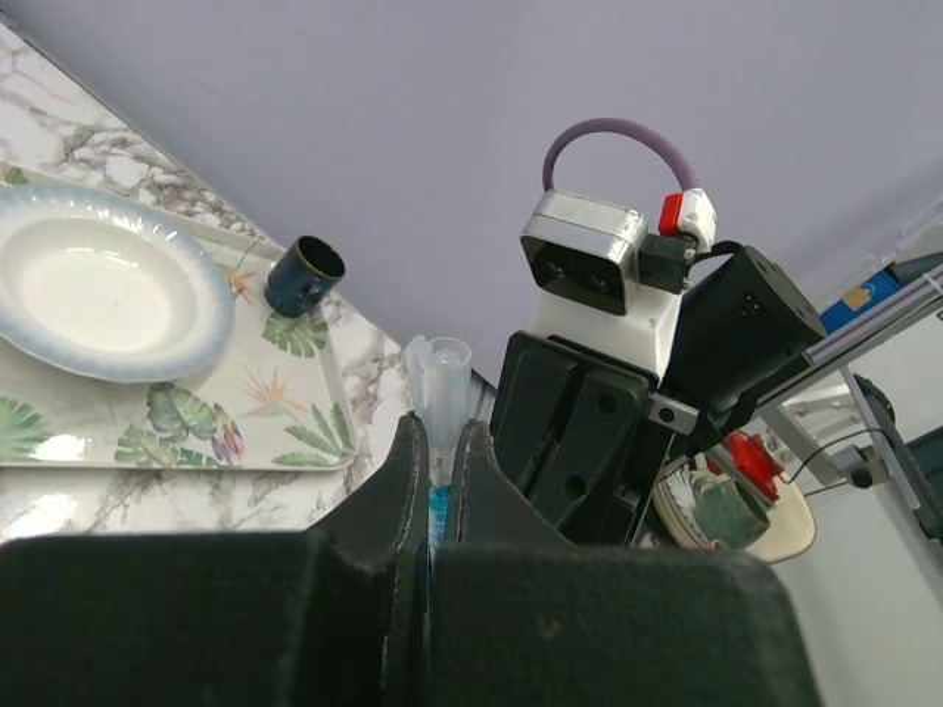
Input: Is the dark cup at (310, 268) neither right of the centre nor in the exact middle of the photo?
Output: yes
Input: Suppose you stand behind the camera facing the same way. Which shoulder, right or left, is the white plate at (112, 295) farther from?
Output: right
